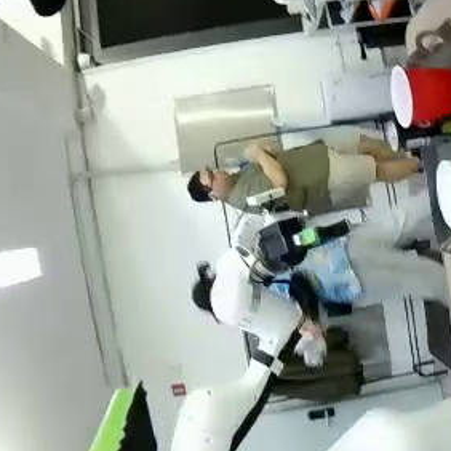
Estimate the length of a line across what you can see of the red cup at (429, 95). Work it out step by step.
Real span ≈ 8.0 cm
Opposite edges: (425, 69), (433, 120)
Span in the image = √((433 − 425)² + (120 − 69)²) = 52 px
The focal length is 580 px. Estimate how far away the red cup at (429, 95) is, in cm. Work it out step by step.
Depth = focal length × real span ÷ span in the image = 580 × 8.0 ÷ 52 = 89.2 cm
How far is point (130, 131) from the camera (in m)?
4.060
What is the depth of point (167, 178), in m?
4.061
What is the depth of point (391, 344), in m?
4.332
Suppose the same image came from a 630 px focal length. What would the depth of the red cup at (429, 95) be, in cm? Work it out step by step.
Depth = focal length × real span ÷ span in the image = 630 × 8.0 ÷ 52 = 96.9 cm
